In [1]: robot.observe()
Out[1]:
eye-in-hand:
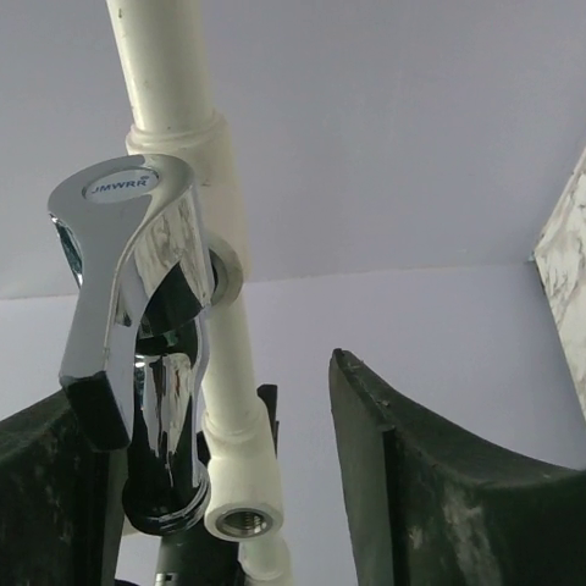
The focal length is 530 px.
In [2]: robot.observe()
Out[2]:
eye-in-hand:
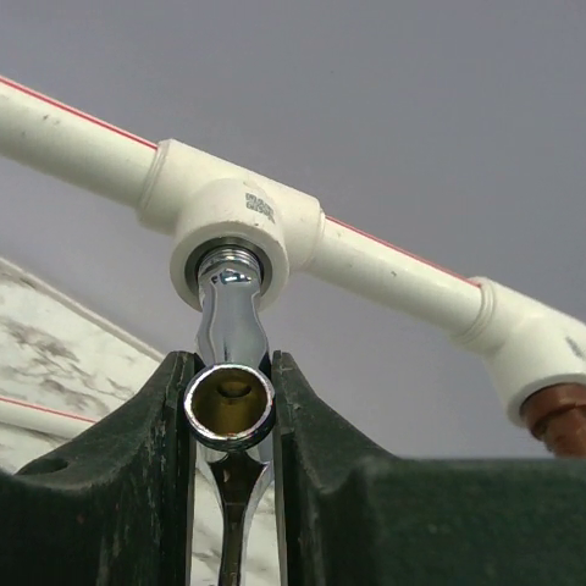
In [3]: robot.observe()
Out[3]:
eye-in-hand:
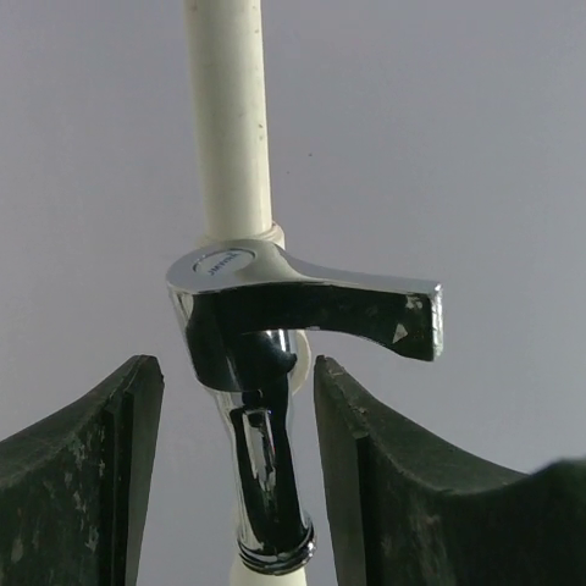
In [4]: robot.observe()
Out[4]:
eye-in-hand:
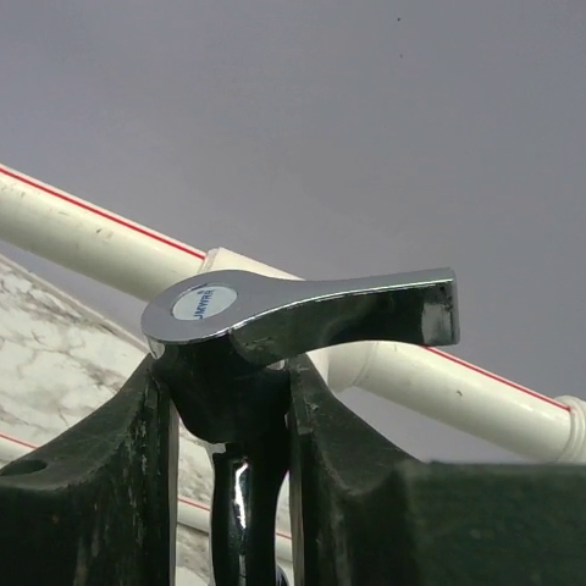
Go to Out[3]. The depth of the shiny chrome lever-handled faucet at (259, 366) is 12.4 centimetres.
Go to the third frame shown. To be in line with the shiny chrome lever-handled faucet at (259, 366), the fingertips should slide 0.6 centimetres right.
